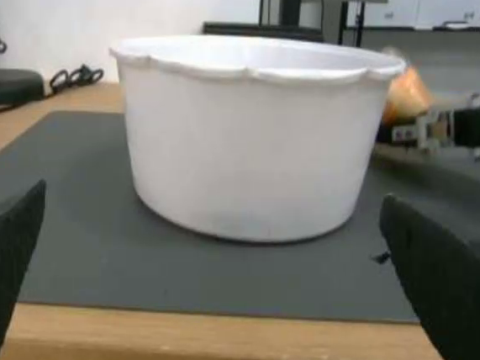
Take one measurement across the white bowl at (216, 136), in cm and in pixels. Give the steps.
Real span: about 18.5 cm
Opposite edges: (126, 129), (371, 148)
Apparent span = sqrt((371 - 126)^2 + (148 - 129)^2) = 246 px
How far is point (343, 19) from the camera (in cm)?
248.1
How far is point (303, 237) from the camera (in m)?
0.302
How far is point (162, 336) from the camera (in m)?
0.221
